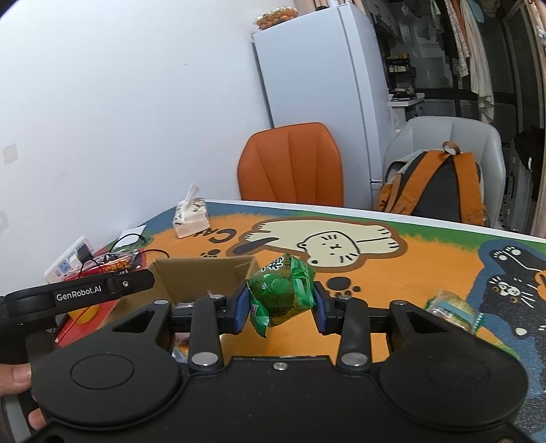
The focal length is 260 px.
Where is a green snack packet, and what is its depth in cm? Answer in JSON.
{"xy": [282, 295], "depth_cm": 12.1}
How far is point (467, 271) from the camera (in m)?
0.30
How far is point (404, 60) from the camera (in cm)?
222.4
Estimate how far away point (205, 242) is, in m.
0.57
